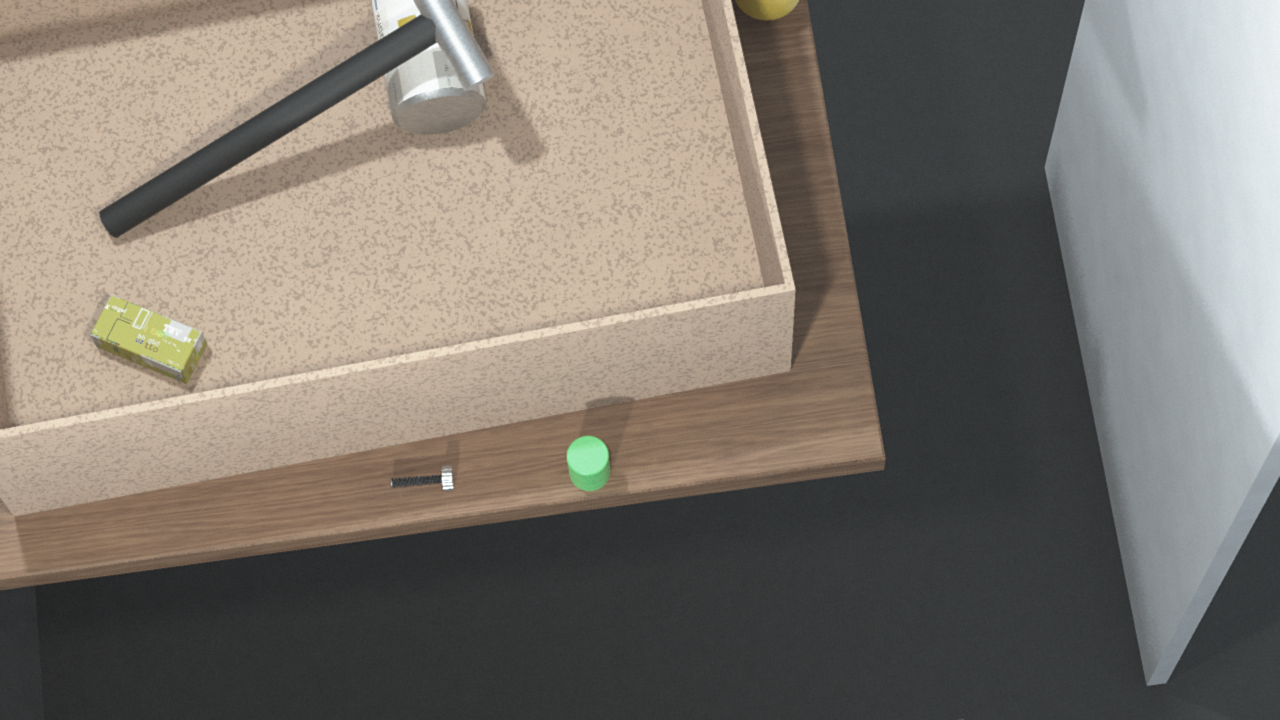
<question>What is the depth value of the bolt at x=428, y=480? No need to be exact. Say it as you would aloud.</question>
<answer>two hundred thirty-three centimetres</answer>
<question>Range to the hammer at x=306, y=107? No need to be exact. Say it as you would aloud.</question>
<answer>two hundred thirty-six centimetres</answer>
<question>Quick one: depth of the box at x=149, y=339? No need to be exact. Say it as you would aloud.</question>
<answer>two hundred thirty-six centimetres</answer>
